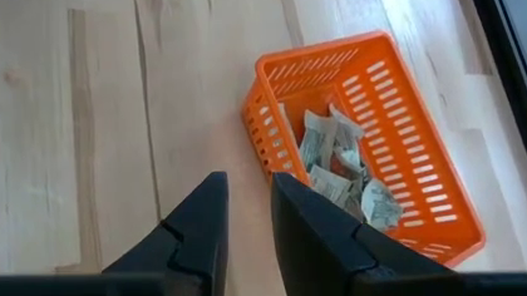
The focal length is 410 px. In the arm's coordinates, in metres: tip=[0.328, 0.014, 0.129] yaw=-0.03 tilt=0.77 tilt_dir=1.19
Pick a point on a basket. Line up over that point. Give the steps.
Basket: pixel (349, 72)
Going straight down, the gripper lands at: (159, 238)
Error right in the picture ≈ 0.132 m
Error up in the picture ≈ 0.121 m
Picture right, in the arm's axes = (cos(yaw), sin(yaw)) = (cos(-0.03), sin(-0.03)) = (1.000, -0.030)
Picture up, in the arm's axes = (-sin(yaw), cos(yaw)) = (0.030, 1.000)
Move = error right · picture right + error up · picture up = 0.132 · (1.000, -0.030) + 0.121 · (0.030, 1.000) = (0.136, 0.117) m
New position = tip + move = (0.328, 0.014) + (0.136, 0.117) = (0.464, 0.131) m
Distance to move = √(0.136² + 0.117²) = 0.179 m
Lined up already (within 0.02 m)? 0.179 ≥ 0.02, so no
